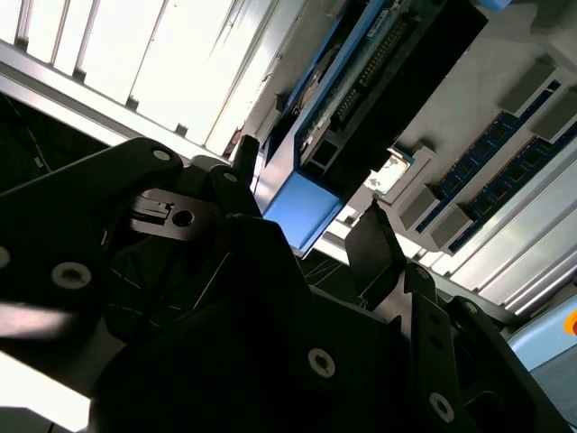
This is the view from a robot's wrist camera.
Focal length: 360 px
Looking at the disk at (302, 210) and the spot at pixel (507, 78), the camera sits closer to the disk at (302, 210).
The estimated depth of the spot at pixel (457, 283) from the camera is 0.356 metres.
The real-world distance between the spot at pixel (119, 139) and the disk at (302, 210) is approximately 0.211 metres.
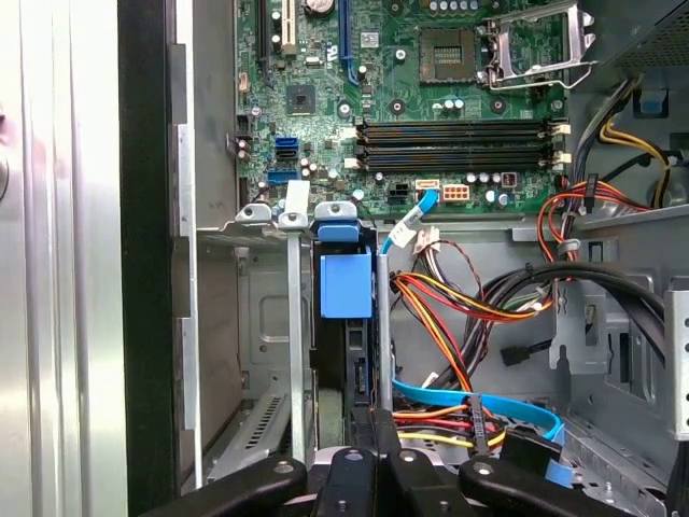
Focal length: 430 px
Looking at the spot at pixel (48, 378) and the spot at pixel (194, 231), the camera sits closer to the spot at pixel (194, 231).
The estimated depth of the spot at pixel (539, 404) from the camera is 0.327 metres.
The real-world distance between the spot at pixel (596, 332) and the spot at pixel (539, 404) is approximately 0.084 metres.
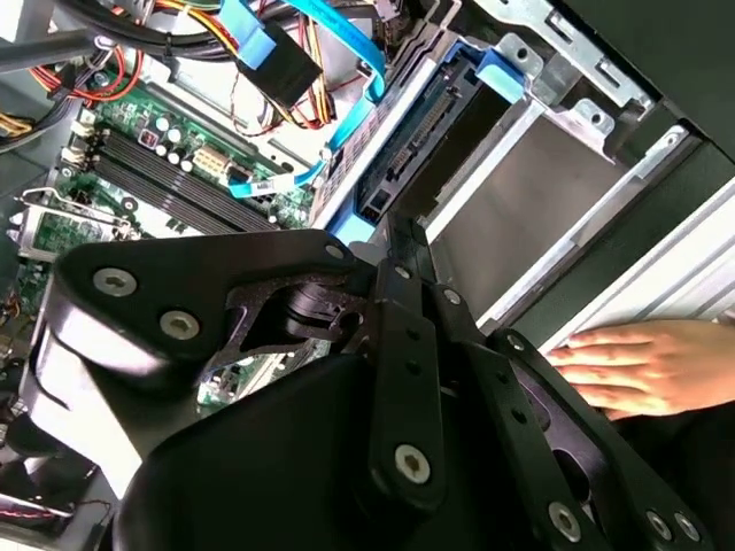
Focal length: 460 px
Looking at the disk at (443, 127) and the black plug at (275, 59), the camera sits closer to the black plug.
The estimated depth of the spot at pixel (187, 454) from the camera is 0.059 metres.
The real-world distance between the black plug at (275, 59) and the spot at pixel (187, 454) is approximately 0.087 metres.
